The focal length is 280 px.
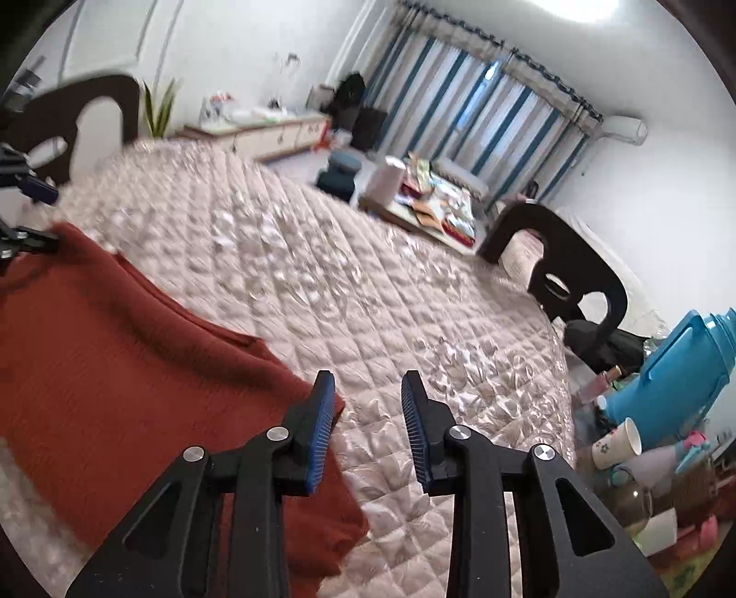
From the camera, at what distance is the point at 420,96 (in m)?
3.027

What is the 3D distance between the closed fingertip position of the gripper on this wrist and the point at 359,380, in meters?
0.118

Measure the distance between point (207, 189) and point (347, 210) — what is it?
225mm

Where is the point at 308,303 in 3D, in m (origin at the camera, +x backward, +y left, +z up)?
(-0.280, 0.057, 0.005)

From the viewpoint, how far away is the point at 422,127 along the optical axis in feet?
11.049

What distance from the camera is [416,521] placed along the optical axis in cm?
17.3

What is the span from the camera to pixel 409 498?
7.27 inches

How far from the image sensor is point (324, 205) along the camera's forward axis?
0.422 meters

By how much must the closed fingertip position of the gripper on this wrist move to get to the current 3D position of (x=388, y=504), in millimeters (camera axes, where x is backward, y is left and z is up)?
(-47, -17, -111)

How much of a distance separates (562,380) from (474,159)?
410.1 centimetres

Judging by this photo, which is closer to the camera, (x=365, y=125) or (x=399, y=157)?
(x=365, y=125)

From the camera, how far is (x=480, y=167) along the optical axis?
11.662 feet

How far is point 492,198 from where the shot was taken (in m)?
3.711

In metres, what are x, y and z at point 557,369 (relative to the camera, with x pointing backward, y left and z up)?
(-0.371, -0.307, -0.097)

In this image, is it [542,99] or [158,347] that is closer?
[158,347]

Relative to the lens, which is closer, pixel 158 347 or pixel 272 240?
pixel 158 347

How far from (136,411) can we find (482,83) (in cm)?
435.6

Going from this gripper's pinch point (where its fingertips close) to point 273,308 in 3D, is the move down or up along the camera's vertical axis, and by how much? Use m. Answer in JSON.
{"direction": "up", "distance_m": 0.036}

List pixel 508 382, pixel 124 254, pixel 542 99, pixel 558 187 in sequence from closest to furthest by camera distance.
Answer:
1. pixel 124 254
2. pixel 508 382
3. pixel 542 99
4. pixel 558 187

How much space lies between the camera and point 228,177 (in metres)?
0.384

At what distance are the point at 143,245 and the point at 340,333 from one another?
24.4 centimetres

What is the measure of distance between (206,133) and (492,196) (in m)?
3.852

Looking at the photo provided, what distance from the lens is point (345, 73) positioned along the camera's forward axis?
2563mm

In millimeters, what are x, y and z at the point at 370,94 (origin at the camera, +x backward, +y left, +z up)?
(-3041, -74, 2903)

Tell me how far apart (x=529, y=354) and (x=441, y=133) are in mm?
4039

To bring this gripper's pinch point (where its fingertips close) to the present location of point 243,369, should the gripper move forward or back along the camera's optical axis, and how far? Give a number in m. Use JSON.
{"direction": "forward", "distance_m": 0.052}

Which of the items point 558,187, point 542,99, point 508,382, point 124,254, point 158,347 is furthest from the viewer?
point 558,187
